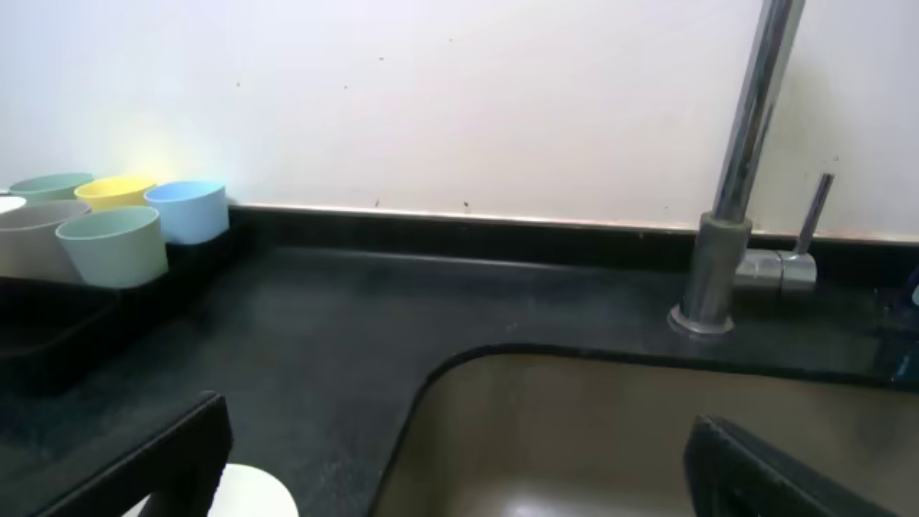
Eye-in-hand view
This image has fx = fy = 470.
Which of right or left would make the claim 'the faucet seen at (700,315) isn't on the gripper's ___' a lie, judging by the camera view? right
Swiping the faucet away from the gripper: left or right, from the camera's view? right
